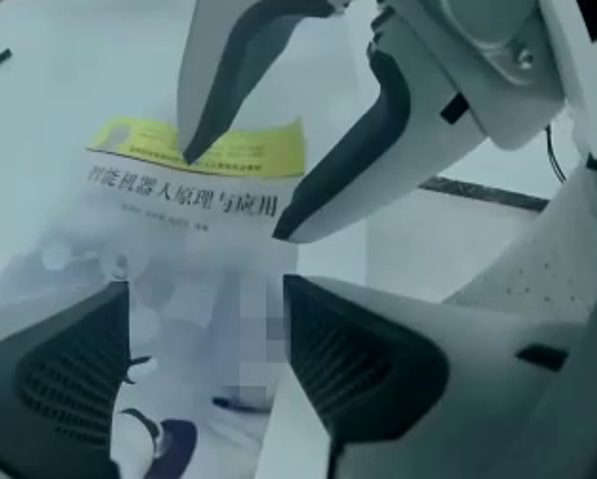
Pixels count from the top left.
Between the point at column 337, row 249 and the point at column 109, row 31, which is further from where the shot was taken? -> point at column 109, row 31
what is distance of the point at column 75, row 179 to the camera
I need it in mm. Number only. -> 176
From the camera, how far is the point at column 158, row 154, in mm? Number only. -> 193
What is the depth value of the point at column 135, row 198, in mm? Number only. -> 175
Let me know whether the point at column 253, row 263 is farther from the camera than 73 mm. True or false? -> True
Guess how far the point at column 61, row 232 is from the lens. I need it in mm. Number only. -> 153
